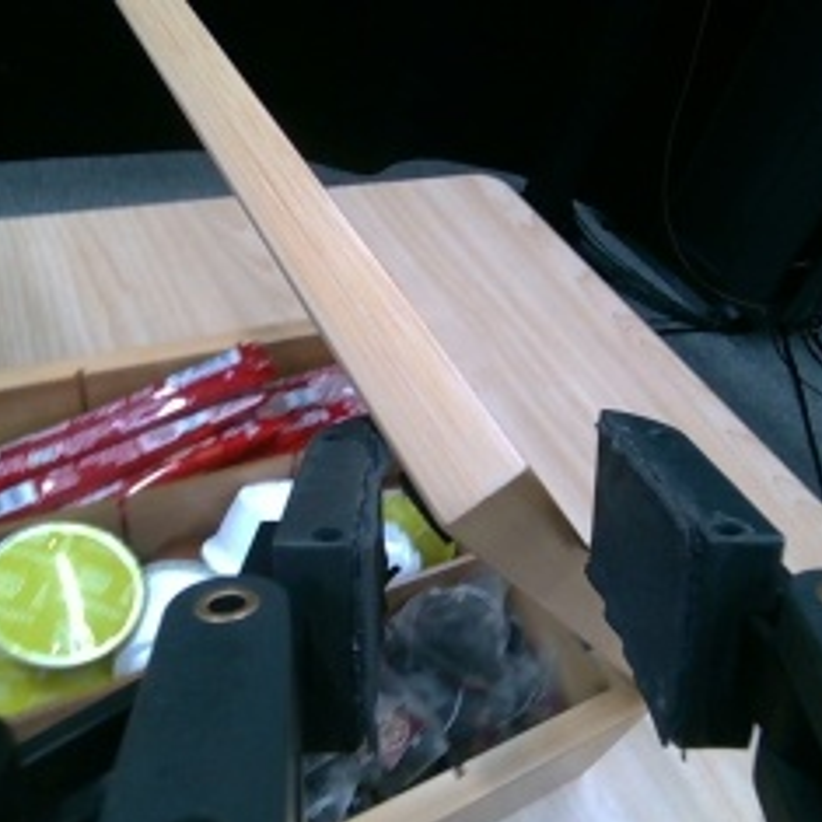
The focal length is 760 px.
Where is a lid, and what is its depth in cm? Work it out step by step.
Location: (57, 585)
Opposite edges: (57, 522), (57, 666)
Span in the image = 666 - 522 = 144 px
Physical span ≈ 5.0 cm
Distance from the camera = focal length · physical span / span in the image = 760 · 5.0 / 144 = 26.4 cm
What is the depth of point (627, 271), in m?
1.75
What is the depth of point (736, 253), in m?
1.62
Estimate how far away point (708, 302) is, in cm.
174.0
